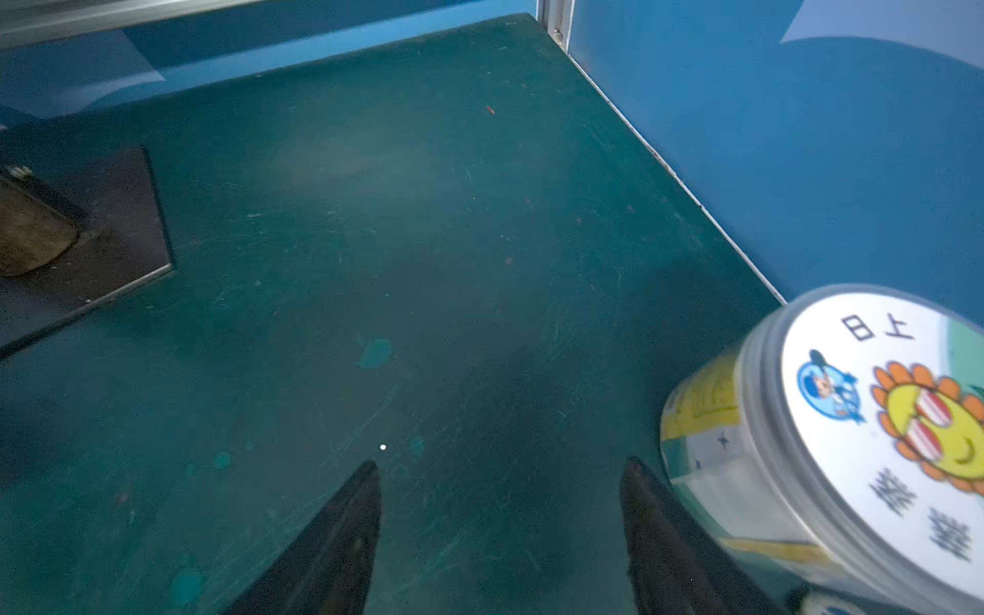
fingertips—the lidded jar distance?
9.0 centimeters.
